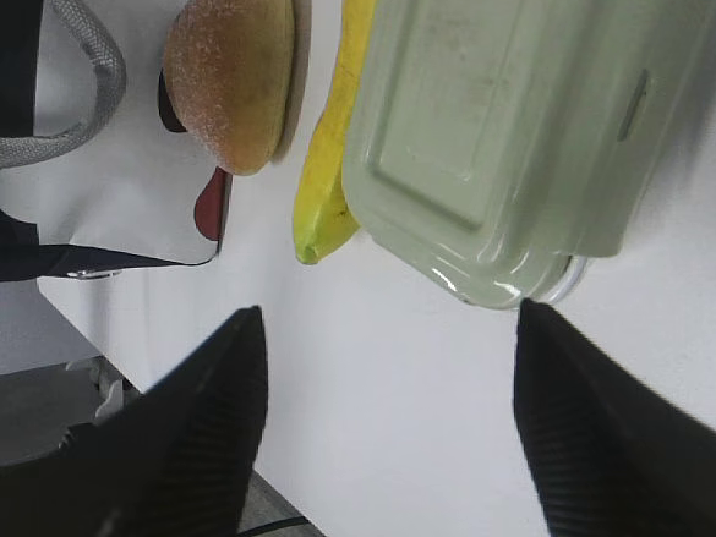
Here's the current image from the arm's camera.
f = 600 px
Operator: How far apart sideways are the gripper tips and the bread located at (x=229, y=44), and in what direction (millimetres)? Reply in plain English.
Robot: In the left-right direction, the bread located at (x=229, y=44) is displaced from the claw by 76 millimetres to the left.
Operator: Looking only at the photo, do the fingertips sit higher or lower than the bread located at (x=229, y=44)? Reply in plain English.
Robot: In the photo, the fingertips appear lower than the bread located at (x=229, y=44).
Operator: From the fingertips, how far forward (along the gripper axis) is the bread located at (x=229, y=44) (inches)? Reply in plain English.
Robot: The along-axis distance from the fingertips to the bread located at (x=229, y=44) works out to 8.5 inches.
